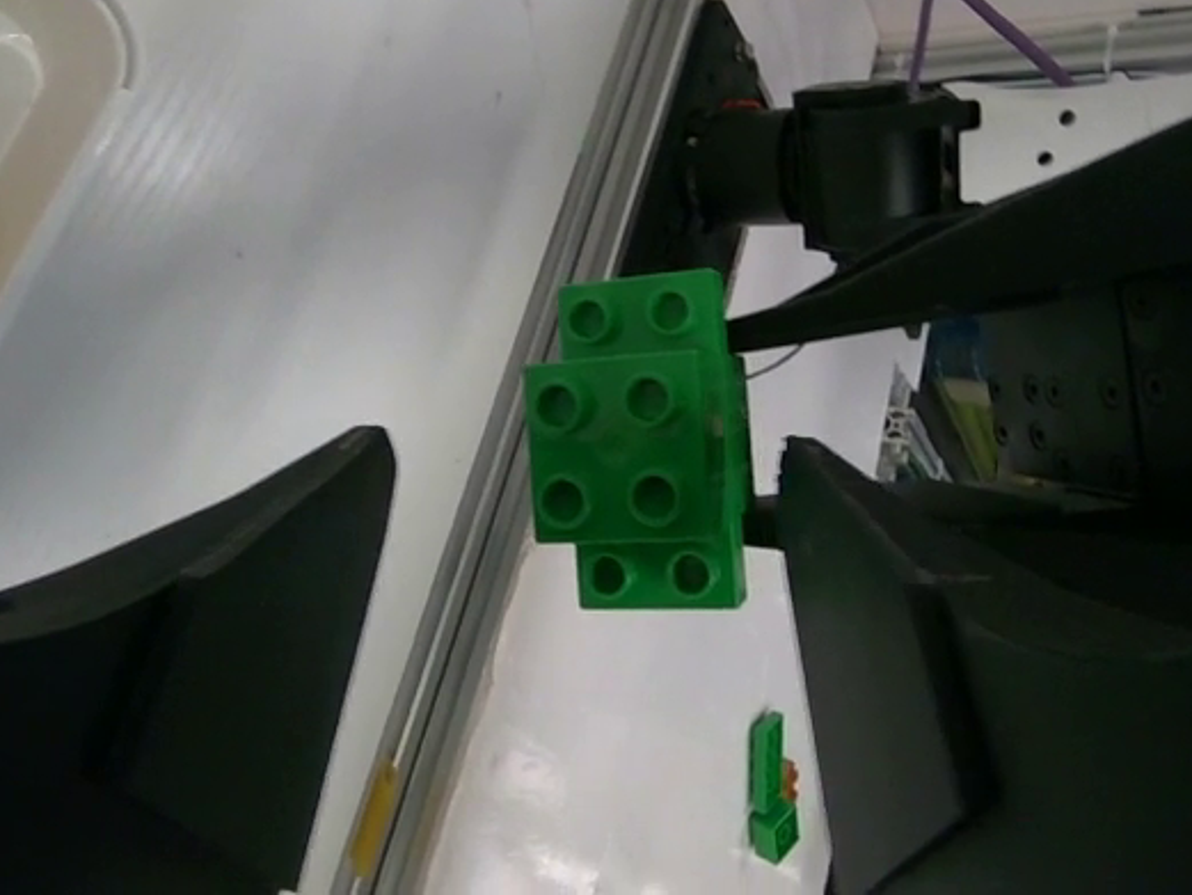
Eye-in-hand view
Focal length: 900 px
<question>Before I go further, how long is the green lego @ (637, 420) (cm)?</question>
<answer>6.1 centimeters.</answer>
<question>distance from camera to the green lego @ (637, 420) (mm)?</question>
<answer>153 millimeters.</answer>
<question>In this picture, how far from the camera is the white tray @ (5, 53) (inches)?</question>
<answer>8.5 inches.</answer>
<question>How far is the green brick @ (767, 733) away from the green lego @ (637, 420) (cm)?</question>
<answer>57.5 centimeters.</answer>
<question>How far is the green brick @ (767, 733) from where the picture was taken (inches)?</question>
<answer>25.7 inches.</answer>
